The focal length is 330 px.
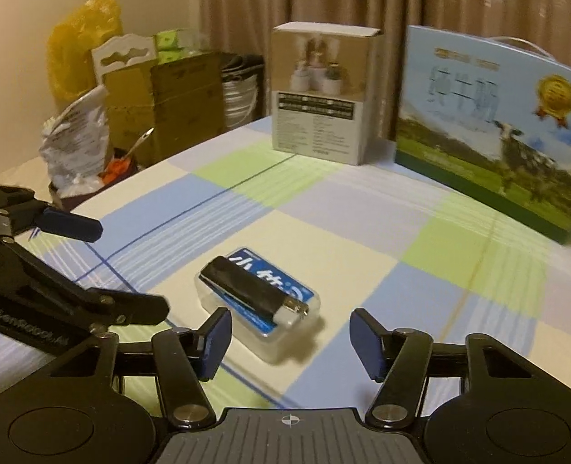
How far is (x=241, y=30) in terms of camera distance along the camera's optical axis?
4.860 ft

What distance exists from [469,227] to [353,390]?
237 millimetres

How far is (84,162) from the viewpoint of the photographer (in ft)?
3.024

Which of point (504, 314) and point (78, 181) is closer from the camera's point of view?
point (504, 314)

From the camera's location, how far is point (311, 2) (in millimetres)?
1171

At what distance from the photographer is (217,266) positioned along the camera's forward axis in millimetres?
235

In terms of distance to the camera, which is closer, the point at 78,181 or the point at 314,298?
the point at 314,298

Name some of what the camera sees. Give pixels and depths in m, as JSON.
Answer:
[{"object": "lighter", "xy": [255, 292], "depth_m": 0.216}]

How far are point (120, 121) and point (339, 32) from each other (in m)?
0.918

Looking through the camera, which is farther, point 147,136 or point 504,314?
point 147,136

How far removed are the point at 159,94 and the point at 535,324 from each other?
108.2 cm

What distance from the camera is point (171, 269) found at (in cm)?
29.1

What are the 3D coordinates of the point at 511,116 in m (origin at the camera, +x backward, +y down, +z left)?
(-0.307, -0.130, -0.254)

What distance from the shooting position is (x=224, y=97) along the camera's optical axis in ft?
4.222

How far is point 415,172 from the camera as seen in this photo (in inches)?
17.36

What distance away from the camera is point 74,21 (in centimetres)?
99.0

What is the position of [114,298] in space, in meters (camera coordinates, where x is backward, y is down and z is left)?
(-0.137, 0.029, 0.076)

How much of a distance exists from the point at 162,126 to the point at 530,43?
1293 millimetres
